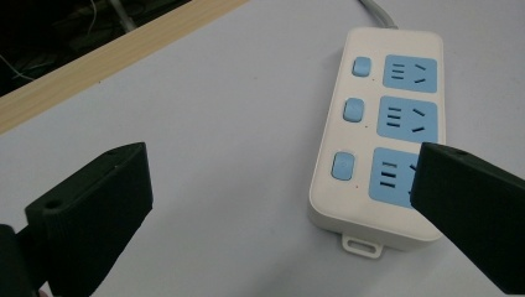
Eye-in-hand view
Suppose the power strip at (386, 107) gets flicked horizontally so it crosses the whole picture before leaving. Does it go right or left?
left
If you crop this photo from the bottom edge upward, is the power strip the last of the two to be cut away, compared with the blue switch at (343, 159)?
yes
